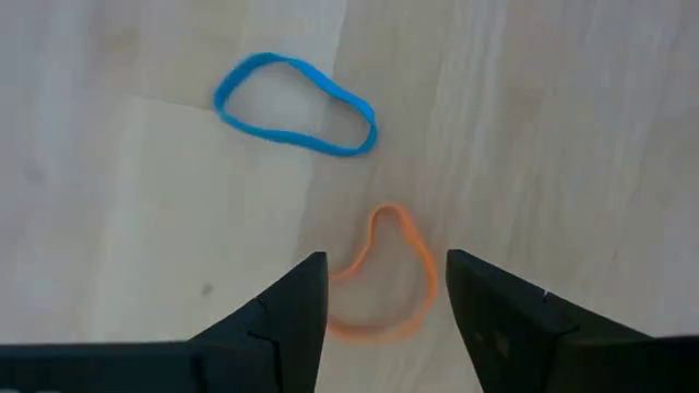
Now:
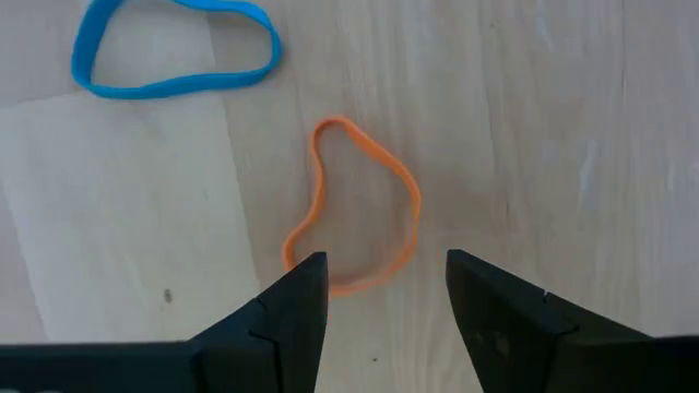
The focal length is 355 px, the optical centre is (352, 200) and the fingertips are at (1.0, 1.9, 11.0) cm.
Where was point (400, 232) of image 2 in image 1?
[411, 306]
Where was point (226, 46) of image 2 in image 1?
[333, 123]
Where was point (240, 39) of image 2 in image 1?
[347, 122]
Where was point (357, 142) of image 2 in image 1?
[404, 230]
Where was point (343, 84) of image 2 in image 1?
[411, 183]
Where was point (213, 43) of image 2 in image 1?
[325, 117]
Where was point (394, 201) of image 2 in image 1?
[415, 282]
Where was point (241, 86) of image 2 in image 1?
[331, 154]
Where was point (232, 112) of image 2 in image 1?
[318, 173]
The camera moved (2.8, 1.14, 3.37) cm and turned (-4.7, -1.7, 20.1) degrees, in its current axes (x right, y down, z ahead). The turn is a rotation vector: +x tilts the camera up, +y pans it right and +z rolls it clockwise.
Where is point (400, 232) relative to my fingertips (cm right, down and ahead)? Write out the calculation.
Match in image 1: (411, 306)
Lens distortion: small
With the camera's turn undone = (411, 306) rotated by (4.7, 1.7, -20.1) degrees = (448, 248)
Parallax in x = 448 − 400 = 48 px
Pixels from centre = 448 − 352 = 96 px
Depth = (focal length × move right − pixels from centre × move ahead) ÷ parallax = (355 × 2.8 − 96 × 3.37) ÷ 48 = (994 − 323.52) ÷ 48 = 670.48 ÷ 48 = 14.0 cm
Right of the camera = (x − centre x) × depth ÷ focal length = (400 − 352) × 14.0 ÷ 355 = 1.9 cm
Down from the camera = (y − centre y) × depth ÷ focal length = (232 − 200) × 14.0 ÷ 355 = 1.3 cm
From the fingertips = (right, down, depth) − fingertips = (1.9, 1.3, 14.0) − (1.0, 1.9, 11.0) = (0.9, -0.6, 3.0) cm
If I closed now, would that point be between the fingertips? no
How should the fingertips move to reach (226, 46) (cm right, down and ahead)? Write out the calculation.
Match in image 1: (333, 123)
Lens distortion: small
With the camera's turn undone = (333, 123) rotated by (4.7, 1.7, -20.1) degrees = (312, 102)
Parallax in x = 312 − 226 = 86 px
Pixels from centre = 312 − 352 = -40 px
Depth = (focal length × move right − pixels from centre × move ahead) ÷ parallax = (355 × 2.8 − (-40) × 3.37) ÷ 86 = (994 − (-134.8)) ÷ 86 = 1128.8 ÷ 86 = 13.1 cm
Right of the camera = (x − centre x) × depth ÷ focal length = (226 − 352) × 13.1 ÷ 355 = -4.6 cm
Down from the camera = (y − centre y) × depth ÷ focal length = (46 − 200) × 13.1 ÷ 355 = -5.7 cm
From the fingertips = (right, down, depth) − fingertips = (-4.6, -5.7, 13.1) − (1.0, 1.9, 11.0) = (-5.6, -7.6, 2.1) cm
If I closed now, would that point be between the fingertips? no
